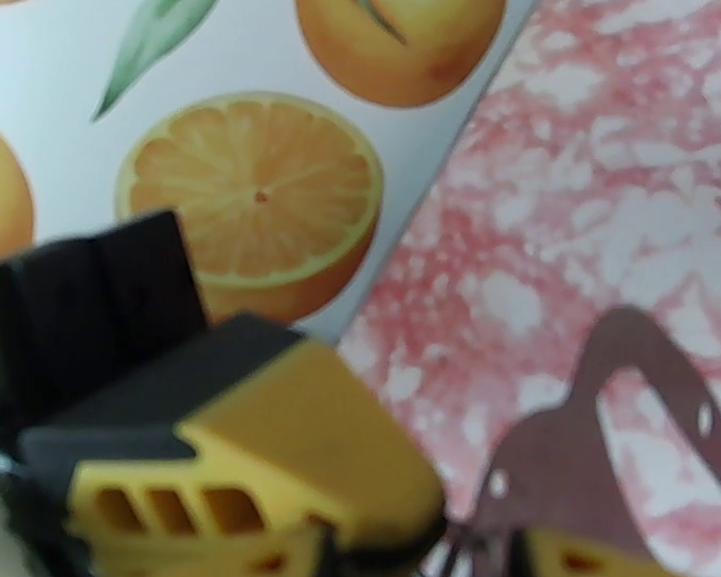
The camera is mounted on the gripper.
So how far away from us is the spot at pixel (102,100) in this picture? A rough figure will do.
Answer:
From the lens, the spot at pixel (102,100) is about 676 mm away.
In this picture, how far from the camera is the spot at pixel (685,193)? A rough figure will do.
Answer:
From where the picture was taken, the spot at pixel (685,193) is about 459 mm away.
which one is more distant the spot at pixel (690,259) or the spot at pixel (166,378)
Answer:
Of the spot at pixel (690,259) and the spot at pixel (166,378), the one farther from the camera is the spot at pixel (690,259).
